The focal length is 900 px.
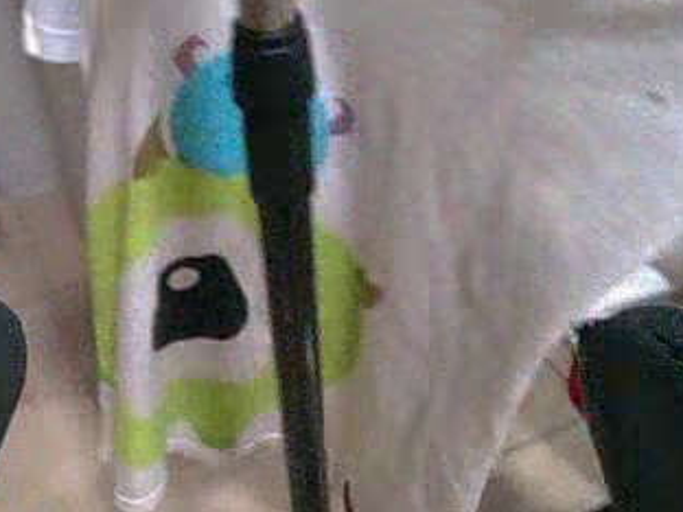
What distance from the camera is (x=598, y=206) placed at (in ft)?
1.362

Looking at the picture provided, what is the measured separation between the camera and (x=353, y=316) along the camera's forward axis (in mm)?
568

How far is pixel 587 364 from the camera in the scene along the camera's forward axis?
105mm

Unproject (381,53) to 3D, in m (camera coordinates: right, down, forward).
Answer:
(0.019, -0.100, 0.450)

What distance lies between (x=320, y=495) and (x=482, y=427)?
0.325ft

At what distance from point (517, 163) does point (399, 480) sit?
25.4 cm

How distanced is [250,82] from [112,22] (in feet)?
0.607

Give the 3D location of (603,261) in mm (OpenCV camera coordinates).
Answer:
(116, 3, 421)

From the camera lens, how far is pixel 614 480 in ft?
0.327

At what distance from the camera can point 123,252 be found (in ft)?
1.966

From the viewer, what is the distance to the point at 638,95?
39.0cm

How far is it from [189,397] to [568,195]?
1.293 ft

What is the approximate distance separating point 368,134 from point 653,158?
0.488 feet

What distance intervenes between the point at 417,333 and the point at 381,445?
0.105 m

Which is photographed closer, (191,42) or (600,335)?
(600,335)

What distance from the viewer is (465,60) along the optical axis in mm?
424

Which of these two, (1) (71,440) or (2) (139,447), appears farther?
(1) (71,440)

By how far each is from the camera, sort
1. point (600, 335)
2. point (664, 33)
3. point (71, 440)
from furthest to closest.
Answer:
1. point (71, 440)
2. point (664, 33)
3. point (600, 335)

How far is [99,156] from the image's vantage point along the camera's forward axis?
0.552m

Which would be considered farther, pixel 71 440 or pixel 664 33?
pixel 71 440

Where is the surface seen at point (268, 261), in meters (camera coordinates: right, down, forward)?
(-0.033, 0.003, 0.394)

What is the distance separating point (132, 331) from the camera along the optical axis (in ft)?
2.107

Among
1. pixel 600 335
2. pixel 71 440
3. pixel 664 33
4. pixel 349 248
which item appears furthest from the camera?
pixel 71 440
